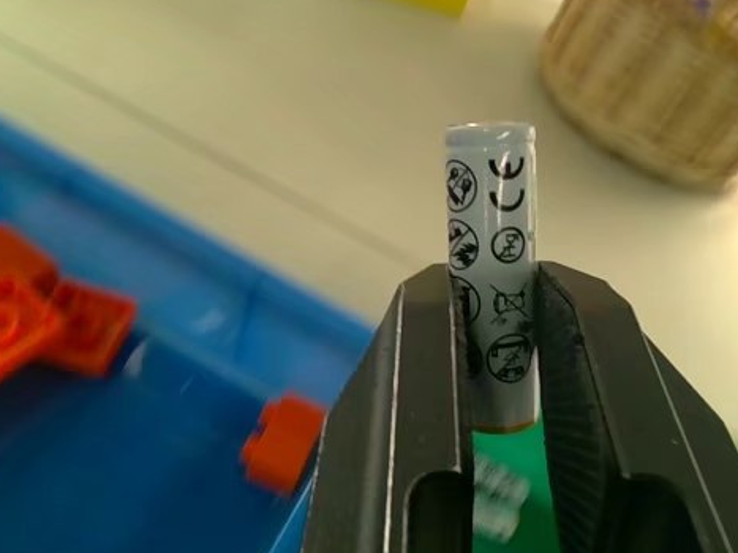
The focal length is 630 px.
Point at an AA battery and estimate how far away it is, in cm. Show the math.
Position in the image: (490, 157)
Endpoints: (490, 125), (495, 430)
Size in the image = √((495 - 490)² + (430 - 125)²) = 305 px
Real size ≈ 4.7 cm
Depth = focal length · real size / size in the image = 630 · 4.7 / 305 = 9.7 cm
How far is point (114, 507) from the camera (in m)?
0.194
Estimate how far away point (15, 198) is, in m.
0.213
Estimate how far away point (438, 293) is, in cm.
8.5
